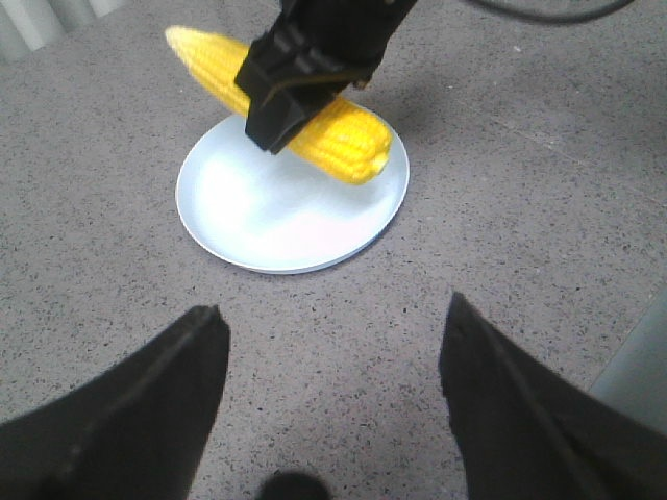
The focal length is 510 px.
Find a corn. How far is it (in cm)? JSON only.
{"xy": [346, 140], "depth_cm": 34.4}
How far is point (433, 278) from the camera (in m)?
0.354
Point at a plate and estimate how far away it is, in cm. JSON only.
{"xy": [267, 213], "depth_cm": 40.0}
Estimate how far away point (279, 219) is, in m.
0.395
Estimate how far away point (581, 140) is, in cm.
41.7
